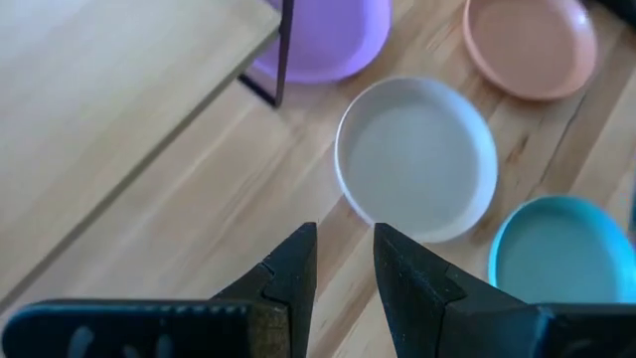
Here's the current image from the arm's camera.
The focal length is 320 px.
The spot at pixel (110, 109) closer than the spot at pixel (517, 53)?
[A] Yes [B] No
A
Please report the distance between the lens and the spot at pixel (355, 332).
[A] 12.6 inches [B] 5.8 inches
A
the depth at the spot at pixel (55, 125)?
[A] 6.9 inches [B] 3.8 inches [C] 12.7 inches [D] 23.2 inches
A
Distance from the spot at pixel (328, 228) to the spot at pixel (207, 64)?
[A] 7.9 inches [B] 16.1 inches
A
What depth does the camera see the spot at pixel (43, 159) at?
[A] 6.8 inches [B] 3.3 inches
A
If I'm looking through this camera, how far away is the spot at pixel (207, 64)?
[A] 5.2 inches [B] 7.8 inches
B
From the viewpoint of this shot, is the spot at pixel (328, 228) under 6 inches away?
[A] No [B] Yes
A
